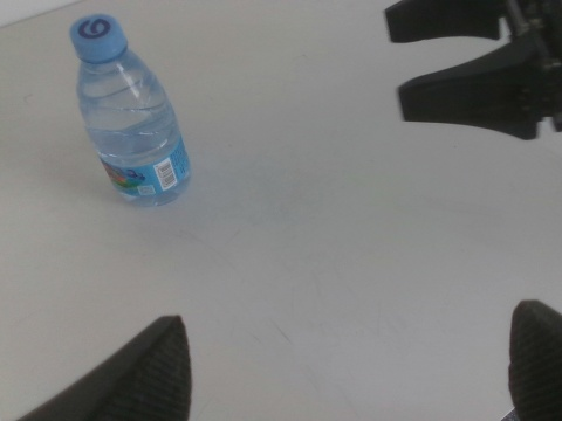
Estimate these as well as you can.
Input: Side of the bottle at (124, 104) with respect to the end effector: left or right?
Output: left
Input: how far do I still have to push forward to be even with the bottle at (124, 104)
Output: 10.3 in
